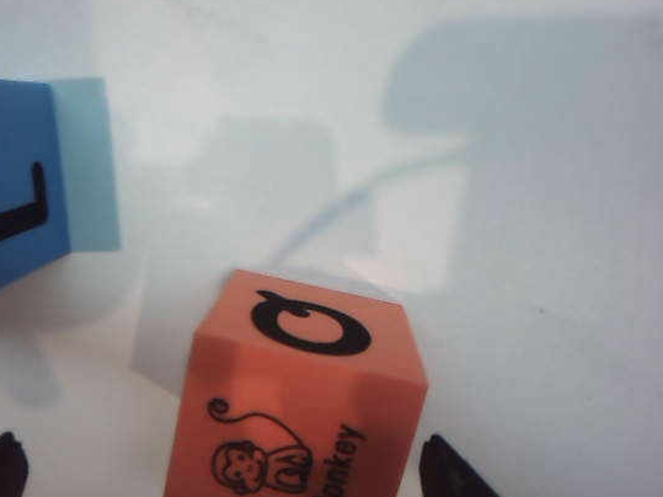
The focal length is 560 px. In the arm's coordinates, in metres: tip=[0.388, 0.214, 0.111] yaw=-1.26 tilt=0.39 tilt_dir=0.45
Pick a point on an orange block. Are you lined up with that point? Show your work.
Orange block: pixel (294, 418)
Where the gripper would land: (243, 394)
Error right in the picture ≈ 0.011 m
Error up in the picture ≈ -0.005 m
Picture right, in the arm's axes = (cos(yaw), sin(yaw)) = (cos(-1.26), sin(-1.26)) = (0.306, -0.952)
Picture up, in the arm's axes = (-sin(yaw), cos(yaw)) = (0.952, 0.306)
Move = error right · picture right + error up · picture up = 0.011 · (0.306, -0.952) + (-0.005) · (0.952, 0.306) = (-0.001, -0.012) m
Target = tip + move = (0.388, 0.214) + (-0.001, -0.012) = (0.387, 0.202) m
Distance to move = √((-0.001)² + (-0.012)²) = 0.012 m
Lined up (within 0.02 m)? 0.012 < 0.02, so yes
